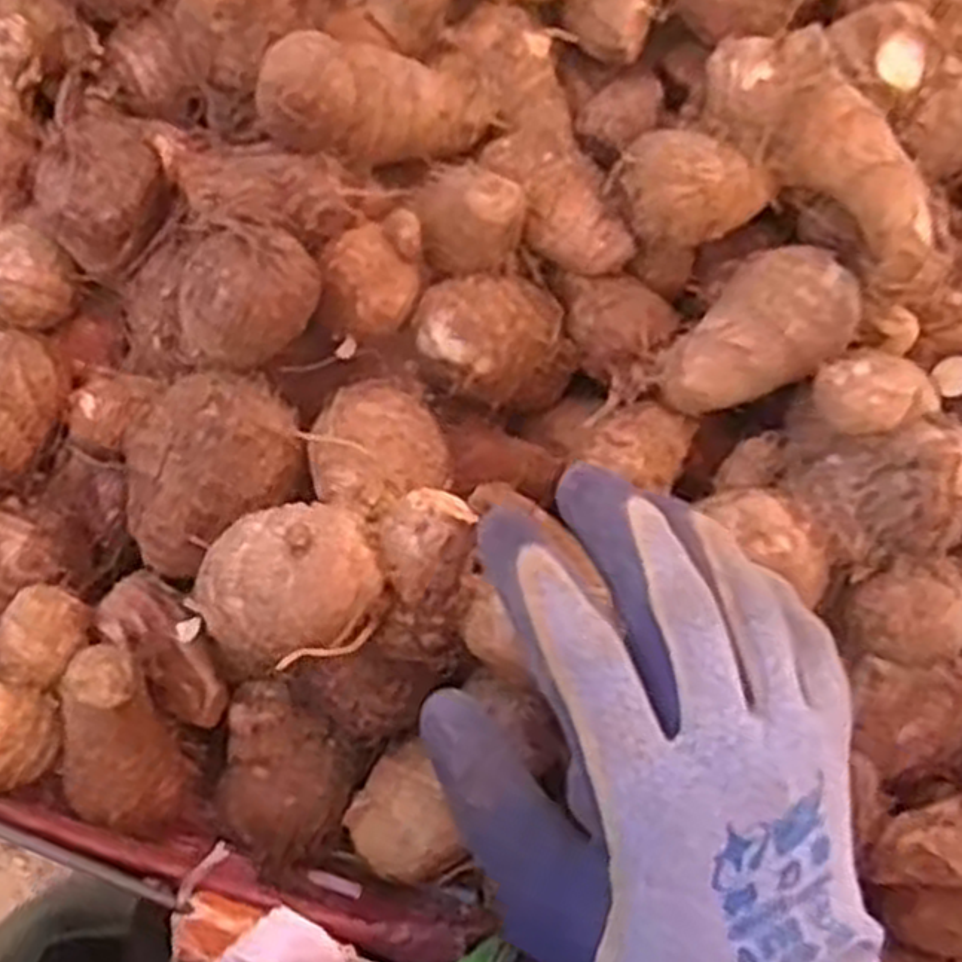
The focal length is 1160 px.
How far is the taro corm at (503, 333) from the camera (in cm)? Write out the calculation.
Edges: (415, 341), (563, 341)
True size ≈ 5.4 cm
Size in pixels = 563 - 415 = 148 px
Depth = focal length * true size / size in pixels = 1160 * 5.4 / 148 = 42.3 cm
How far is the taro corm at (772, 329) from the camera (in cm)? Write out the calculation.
Edges: (662, 398), (851, 272)
True size ≈ 8.0 cm
Size in pixels = sqrt((851 - 662)^2 + (398 - 272)^2) = 227 px
Depth = focal length * true size / size in pixels = 1160 * 8.0 / 227 = 40.9 cm
